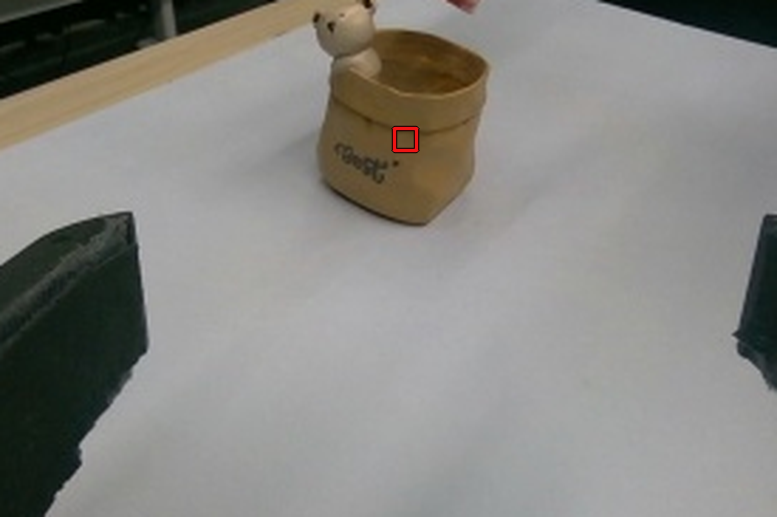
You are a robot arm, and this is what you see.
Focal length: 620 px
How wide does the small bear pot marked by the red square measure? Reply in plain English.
For the small bear pot marked by the red square, the width is 7.5 centimeters.
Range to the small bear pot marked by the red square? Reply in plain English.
The camera's distance to the small bear pot marked by the red square comes out to 29.0 centimeters.
